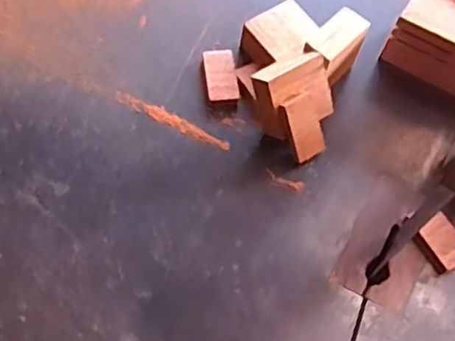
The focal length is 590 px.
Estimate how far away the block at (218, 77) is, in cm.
53.9
